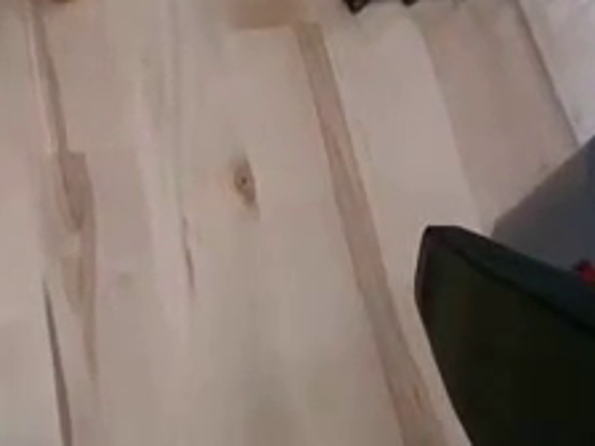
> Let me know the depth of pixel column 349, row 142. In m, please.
It's roughly 0.368 m from the lens.
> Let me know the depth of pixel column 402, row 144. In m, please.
It's roughly 0.374 m from the lens.
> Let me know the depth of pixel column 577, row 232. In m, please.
It's roughly 0.309 m from the lens.
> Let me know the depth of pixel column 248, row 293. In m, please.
It's roughly 0.339 m from the lens.
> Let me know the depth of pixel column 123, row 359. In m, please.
It's roughly 0.318 m from the lens.
